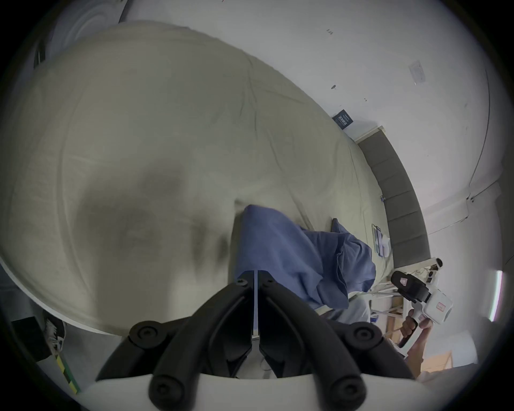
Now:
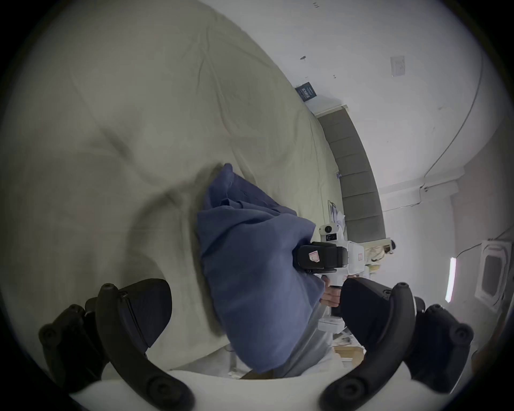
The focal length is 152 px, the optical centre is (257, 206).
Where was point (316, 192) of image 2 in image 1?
[358, 216]
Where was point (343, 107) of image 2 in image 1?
[379, 129]
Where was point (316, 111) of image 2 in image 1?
[355, 136]
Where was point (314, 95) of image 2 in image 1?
[350, 121]
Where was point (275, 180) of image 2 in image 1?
[319, 206]
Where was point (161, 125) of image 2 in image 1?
[243, 171]
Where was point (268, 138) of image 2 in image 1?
[311, 173]
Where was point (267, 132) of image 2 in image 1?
[310, 169]
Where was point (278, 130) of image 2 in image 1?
[320, 165]
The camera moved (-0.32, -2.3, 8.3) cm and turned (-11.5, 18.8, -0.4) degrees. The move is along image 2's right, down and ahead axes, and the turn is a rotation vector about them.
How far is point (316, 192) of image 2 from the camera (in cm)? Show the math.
Match in image 1: (358, 216)
Lens distortion: too large to triangulate
Depth ≈ 50.3 cm
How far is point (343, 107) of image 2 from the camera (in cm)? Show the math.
Match in image 1: (379, 129)
Lens distortion: too large to triangulate
Depth ≈ 103.7 cm
